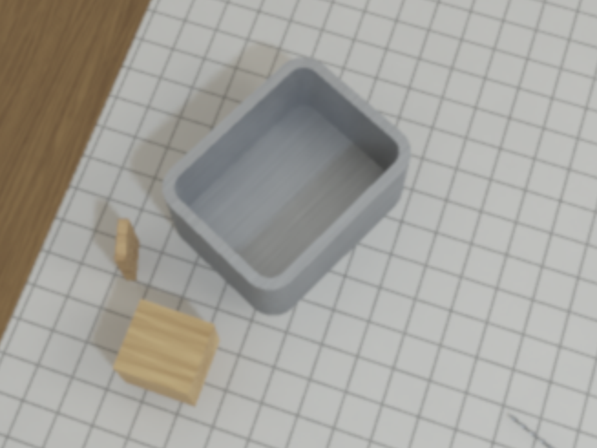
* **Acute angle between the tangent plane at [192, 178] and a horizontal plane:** 89°
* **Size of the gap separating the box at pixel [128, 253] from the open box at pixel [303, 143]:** 3cm
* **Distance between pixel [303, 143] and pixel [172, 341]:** 18cm
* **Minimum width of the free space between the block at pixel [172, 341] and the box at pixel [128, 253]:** 3cm
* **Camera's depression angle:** 71°
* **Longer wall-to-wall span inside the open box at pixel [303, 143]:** 13cm
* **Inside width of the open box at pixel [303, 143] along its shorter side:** 10cm
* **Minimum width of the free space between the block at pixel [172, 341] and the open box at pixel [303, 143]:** 3cm
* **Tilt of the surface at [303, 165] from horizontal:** 0°
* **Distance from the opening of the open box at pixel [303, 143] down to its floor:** 6cm
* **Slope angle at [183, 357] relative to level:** 0°
